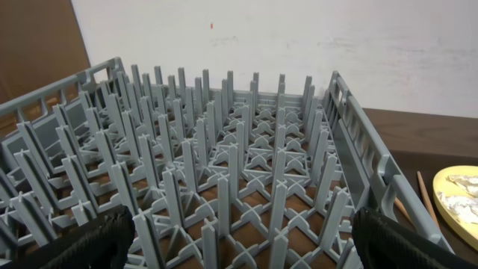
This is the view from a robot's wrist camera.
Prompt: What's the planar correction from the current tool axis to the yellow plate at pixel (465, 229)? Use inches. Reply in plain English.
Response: To center the yellow plate at pixel (465, 229) on the tool axis, the gripper moves 10.0 in to the right and 5.6 in down.

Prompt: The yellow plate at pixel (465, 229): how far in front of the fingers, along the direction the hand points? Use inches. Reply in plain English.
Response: Moving straight along its axis, the tool tip reaches the level of the yellow plate at pixel (465, 229) after 5.0 in.

